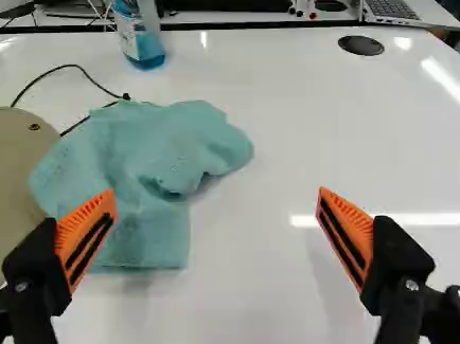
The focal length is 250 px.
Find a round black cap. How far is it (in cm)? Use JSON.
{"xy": [361, 47], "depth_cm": 52.3}
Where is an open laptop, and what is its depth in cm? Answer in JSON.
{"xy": [390, 2], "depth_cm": 65.6}
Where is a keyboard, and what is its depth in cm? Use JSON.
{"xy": [225, 0], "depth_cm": 63.8}
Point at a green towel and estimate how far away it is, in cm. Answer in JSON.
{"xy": [146, 169], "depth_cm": 23.9}
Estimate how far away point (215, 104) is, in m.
0.39
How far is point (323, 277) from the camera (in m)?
0.22
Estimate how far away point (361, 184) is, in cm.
28.7
